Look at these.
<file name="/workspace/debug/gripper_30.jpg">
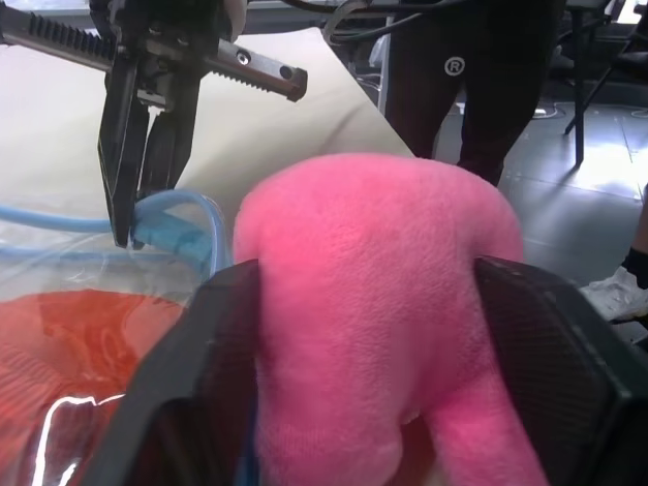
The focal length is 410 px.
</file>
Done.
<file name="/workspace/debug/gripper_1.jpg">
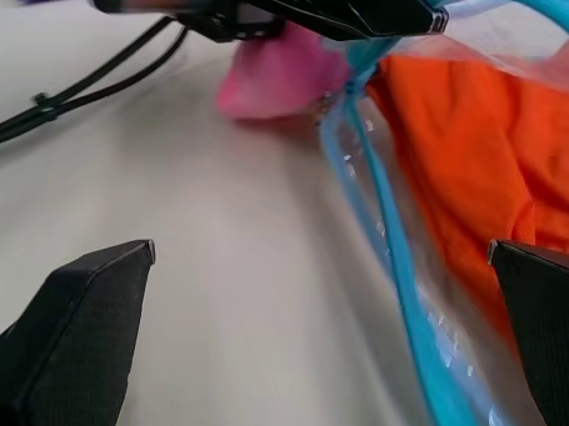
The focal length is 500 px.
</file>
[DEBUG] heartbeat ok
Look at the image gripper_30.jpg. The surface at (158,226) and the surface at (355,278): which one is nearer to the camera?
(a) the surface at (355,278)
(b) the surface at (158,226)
a
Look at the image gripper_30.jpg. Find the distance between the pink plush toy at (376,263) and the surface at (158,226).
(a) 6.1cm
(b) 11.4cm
b
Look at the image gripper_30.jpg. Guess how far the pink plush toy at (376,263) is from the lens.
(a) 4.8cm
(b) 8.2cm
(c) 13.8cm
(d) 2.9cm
b
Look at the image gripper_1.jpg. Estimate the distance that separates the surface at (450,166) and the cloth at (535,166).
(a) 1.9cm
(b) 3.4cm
b
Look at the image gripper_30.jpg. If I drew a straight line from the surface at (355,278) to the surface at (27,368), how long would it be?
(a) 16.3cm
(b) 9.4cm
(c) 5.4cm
b
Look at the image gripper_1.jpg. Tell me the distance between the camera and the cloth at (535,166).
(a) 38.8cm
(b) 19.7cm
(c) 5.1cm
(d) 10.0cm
b
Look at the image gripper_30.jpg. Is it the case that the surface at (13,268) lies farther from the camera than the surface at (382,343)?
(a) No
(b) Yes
b
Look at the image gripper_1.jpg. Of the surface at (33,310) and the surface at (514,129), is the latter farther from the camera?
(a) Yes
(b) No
a
